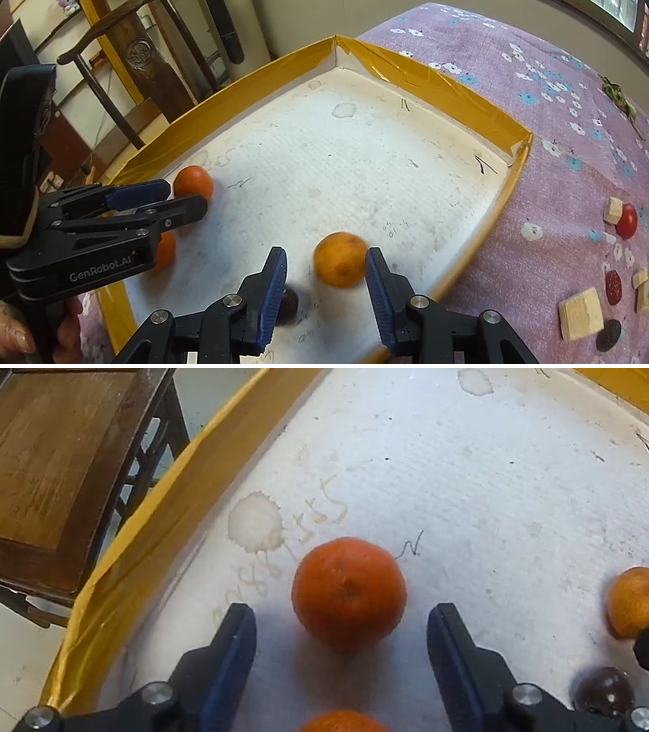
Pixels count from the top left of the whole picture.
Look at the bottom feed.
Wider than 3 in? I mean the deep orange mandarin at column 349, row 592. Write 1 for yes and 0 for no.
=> 0
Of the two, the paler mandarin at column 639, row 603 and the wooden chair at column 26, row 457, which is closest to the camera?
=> the paler mandarin
